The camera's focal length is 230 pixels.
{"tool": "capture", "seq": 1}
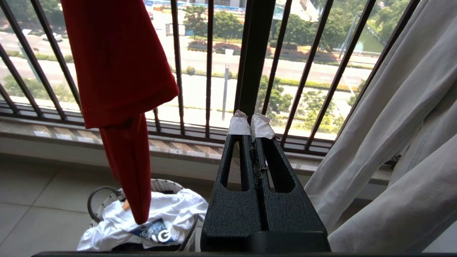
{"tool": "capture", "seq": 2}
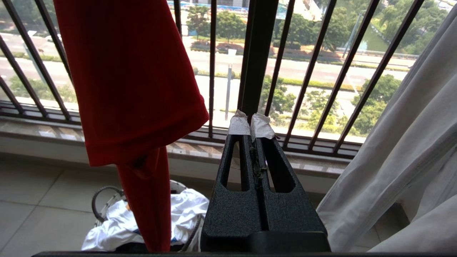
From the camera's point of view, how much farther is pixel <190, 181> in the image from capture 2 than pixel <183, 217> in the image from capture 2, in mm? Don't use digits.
Three hundred twenty-one millimetres.

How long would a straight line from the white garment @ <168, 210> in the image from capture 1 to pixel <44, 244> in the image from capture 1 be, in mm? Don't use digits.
Five hundred fifty-nine millimetres.

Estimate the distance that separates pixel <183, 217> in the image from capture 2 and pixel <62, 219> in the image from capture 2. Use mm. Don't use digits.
Five hundred ninety-nine millimetres.

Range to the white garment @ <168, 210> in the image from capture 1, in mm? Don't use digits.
Seven hundred sixty-seven millimetres.

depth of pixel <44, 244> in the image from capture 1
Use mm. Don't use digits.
Nine hundred ten millimetres.

